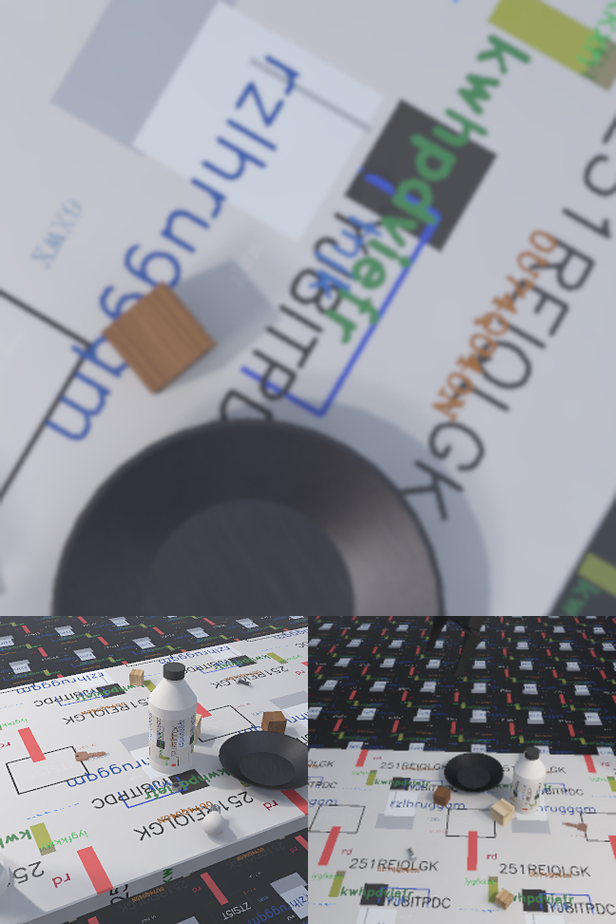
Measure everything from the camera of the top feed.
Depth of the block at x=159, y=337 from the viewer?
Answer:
It's roughly 44 centimeters from the lens.
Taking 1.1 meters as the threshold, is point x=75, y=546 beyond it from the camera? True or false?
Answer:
false
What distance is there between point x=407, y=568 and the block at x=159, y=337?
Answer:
I get 13 centimeters.
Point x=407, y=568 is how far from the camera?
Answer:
I'd say 45 centimeters.
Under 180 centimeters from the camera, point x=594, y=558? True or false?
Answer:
true
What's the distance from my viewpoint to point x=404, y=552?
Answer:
It's roughly 45 centimeters from the lens.
